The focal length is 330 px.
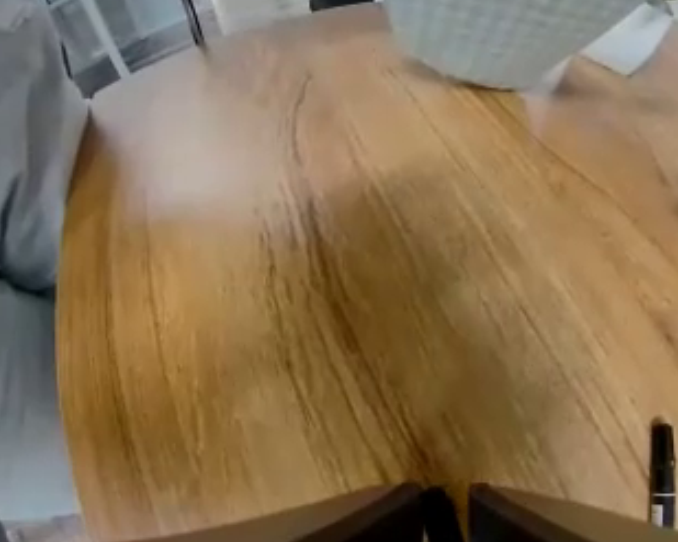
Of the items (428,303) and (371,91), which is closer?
(428,303)

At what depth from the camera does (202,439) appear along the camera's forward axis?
11.8 centimetres

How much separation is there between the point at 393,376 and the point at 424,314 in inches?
1.07

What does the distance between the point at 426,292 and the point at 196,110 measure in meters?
0.201

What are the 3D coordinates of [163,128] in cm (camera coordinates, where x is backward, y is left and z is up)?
(-22.2, 12.0, 9.5)

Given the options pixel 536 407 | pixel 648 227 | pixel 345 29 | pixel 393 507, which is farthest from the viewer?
pixel 345 29

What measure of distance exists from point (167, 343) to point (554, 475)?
0.162 m

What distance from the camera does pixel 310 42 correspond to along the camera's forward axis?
0.252 m

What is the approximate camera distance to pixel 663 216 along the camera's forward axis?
0.129 meters

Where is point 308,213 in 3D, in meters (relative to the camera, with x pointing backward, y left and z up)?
(-0.161, 0.015, 0.026)

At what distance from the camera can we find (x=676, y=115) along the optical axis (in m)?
0.174

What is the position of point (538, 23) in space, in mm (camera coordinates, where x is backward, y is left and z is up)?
(-117, -79, 117)

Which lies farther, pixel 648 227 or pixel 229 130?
pixel 229 130

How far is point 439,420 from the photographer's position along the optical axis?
4.13 inches

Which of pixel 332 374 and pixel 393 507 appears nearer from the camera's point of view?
pixel 393 507

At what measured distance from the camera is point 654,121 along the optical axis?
17.0 cm

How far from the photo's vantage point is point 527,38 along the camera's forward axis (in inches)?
5.14

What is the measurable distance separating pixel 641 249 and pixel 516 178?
0.248 feet

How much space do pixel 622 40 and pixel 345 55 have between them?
0.216 m

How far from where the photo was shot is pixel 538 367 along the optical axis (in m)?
0.106

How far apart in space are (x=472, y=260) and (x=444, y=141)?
0.254 ft

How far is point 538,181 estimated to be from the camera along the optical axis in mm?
151

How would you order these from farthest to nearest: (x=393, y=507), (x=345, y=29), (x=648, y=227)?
(x=345, y=29), (x=648, y=227), (x=393, y=507)
